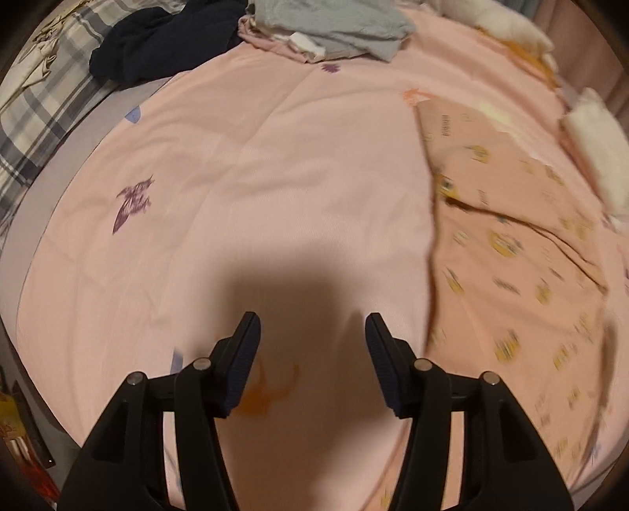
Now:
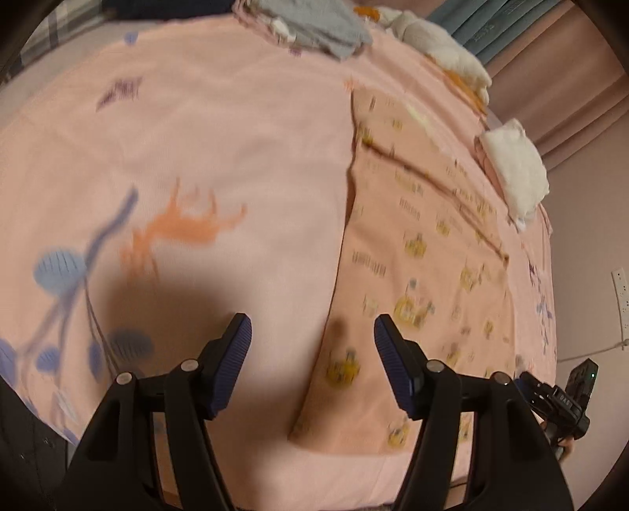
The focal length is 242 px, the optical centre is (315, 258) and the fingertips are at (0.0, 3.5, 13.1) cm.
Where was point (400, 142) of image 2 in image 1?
[490, 183]
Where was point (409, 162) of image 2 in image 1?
[504, 211]
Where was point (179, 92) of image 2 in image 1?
[197, 186]
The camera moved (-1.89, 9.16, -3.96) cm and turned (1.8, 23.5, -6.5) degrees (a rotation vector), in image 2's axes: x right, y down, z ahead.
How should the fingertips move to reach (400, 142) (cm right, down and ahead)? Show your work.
Same point in image 1: (490, 183)
Lens distortion: too large to triangulate
Estimated depth ≈ 26.8 cm
Right of the camera ≈ 10.9 cm
Down from the camera ≈ -14.8 cm
Offset = (right, down, depth) − fingertips = (10.9, -14.8, 26.8) − (0.0, 3.5, 13.1) = (10.9, -18.3, 13.7) cm
Between the fingers? no
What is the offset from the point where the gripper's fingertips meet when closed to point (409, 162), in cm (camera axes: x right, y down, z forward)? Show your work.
Same point in image 1: (504, 211)
Lens distortion: too large to triangulate
Estimated depth ≈ 25.7 cm
Right of the camera ≈ 11.3 cm
Down from the camera ≈ -11.5 cm
Offset = (right, down, depth) − fingertips = (11.3, -11.5, 25.7) − (0.0, 3.5, 13.1) = (11.3, -15.0, 12.6) cm
Between the fingers? no
